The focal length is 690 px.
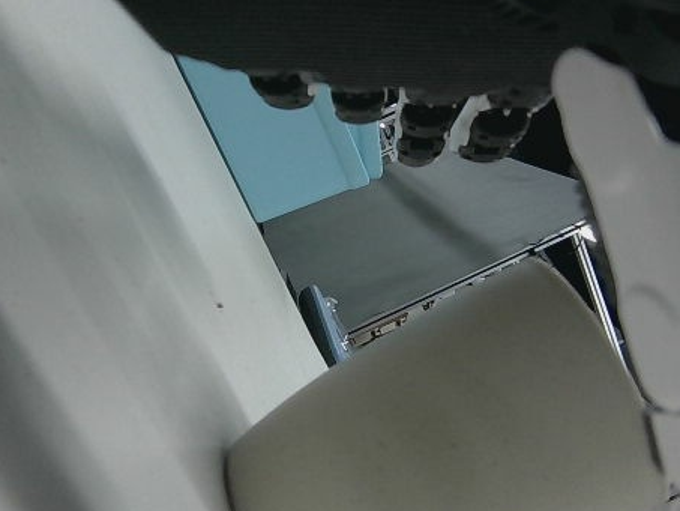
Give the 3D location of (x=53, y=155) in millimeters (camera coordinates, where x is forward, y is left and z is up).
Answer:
(178, 73, 25)

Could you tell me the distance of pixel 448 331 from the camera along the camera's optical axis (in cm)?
18.6

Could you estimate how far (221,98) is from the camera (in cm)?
55.5

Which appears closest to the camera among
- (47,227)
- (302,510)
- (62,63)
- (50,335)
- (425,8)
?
(425,8)

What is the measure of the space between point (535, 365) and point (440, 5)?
11.6 centimetres

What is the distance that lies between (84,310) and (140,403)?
25 millimetres

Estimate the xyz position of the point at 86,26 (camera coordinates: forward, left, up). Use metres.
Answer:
(0.287, 0.103, 0.094)

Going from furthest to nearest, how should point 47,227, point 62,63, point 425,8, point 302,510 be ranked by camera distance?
1. point 62,63
2. point 302,510
3. point 47,227
4. point 425,8

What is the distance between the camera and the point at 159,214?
26.4cm

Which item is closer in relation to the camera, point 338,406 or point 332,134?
point 338,406

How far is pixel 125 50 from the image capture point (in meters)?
0.346

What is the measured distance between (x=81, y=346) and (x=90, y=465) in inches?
1.09

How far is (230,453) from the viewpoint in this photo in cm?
20.5

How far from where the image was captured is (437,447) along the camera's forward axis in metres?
0.170

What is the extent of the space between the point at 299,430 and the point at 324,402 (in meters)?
0.010

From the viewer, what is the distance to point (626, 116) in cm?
7.4

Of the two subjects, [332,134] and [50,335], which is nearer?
[50,335]

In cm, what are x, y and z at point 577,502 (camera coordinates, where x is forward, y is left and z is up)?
(16.9, -5.9, -6.1)

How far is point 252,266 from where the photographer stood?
0.443 meters

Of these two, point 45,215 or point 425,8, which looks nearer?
point 425,8

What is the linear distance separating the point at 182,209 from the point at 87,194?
0.121 meters

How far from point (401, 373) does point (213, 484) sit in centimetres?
5.8

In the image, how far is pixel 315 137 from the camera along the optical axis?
0.568m
